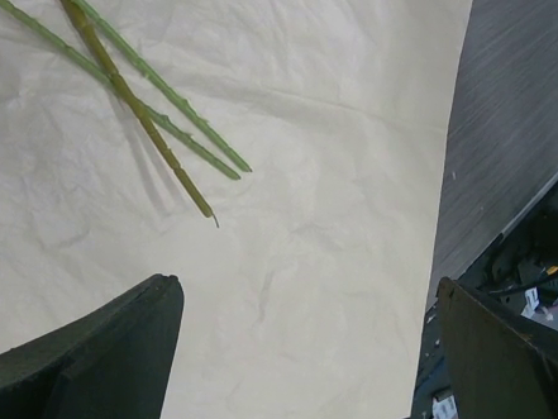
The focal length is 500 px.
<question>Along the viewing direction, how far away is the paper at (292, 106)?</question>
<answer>~13.8 inches</answer>
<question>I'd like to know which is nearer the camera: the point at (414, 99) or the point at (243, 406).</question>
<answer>the point at (243, 406)</answer>
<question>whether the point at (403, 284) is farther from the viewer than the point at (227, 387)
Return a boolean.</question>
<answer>true</answer>
